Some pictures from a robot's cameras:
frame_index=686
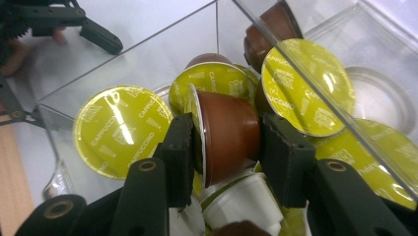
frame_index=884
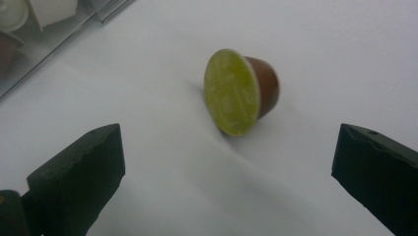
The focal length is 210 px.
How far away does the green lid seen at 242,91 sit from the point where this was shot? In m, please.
0.128 metres
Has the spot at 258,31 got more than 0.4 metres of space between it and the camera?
No
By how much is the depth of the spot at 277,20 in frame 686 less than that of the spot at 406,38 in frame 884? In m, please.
0.083 metres
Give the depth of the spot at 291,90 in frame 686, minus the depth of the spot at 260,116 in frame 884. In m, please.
-0.027 metres
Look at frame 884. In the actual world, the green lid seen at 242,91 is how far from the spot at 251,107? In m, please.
0.011 metres
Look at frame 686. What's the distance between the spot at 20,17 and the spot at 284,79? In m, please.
0.211 metres
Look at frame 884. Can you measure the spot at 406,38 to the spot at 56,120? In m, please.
0.315 metres
